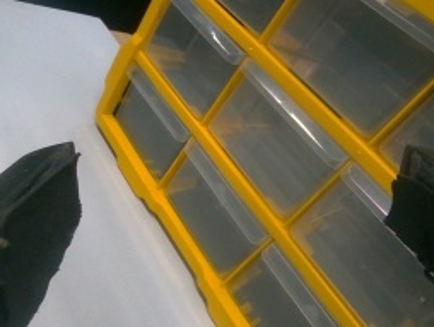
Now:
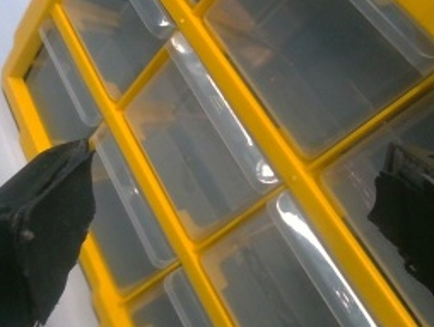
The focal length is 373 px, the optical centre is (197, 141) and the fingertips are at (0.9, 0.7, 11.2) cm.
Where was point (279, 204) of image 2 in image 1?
[350, 174]
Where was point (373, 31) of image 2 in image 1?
[404, 35]
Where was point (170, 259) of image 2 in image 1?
[263, 236]
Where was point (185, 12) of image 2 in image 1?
[253, 42]
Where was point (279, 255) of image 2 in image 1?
[358, 217]
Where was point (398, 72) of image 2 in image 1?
[429, 61]
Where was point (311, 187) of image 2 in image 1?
[374, 157]
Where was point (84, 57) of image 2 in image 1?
[169, 88]
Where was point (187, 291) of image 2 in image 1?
[282, 261]
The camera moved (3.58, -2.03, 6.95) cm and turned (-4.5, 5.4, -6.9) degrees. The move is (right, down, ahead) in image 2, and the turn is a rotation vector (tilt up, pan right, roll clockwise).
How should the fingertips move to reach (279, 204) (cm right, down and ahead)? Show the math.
In image 1: (350, 174)
Lens distortion: small
Without the rotation = (350, 174) rotated by (4.5, -5.4, 6.9) degrees = (307, 159)
Parallax in y = 159 - 204 = -45 px
Pixels from centre = 159 - 141 = 18 px
Depth = (focal length * move down - pixels from centre * move ahead) / parallax = (373 * (-2.03) - 18 * 6.95) / (-45) = (-757.19 - 125.1) / (-45) = -882.29 / (-45) = 19.6 cm
Right of the camera = (x - centre x) * depth / focal length = (279 - 197) * 19.6 / 373 = 4.3 cm
Down from the camera = (y - centre y) * depth / focal length = (204 - 141) * 19.6 / 373 = 3.3 cm
Offset = (right, down, depth) - fingertips = (4.3, 3.3, 19.6) - (0.9, 0.7, 11.2) = (3.4, 2.6, 8.4) cm
Would closing now pinch that exact spot? no
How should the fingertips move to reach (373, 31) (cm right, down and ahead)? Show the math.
In image 1: (404, 35)
Lens distortion: small
Without the rotation = (404, 35) rotated by (4.5, -5.4, 6.9) degrees = (377, 32)
Parallax in x = 377 - 373 = 4 px, too small to triangulate
Depth by eye: about 17.5 cm
Right of the camera = (x - centre x) * depth / focal length = (373 - 197) * 17.5 / 373 = 8.3 cm
Down from the camera = (y - centre y) * depth / focal length = (31 - 141) * 17.5 / 373 = -5.2 cm
Offset = (right, down, depth) - fingertips = (8.3, -5.2, 17.5) - (0.9, 0.7, 11.2) = (7.4, -5.9, 6.3) cm
Would closing now pinch that exact spot? no
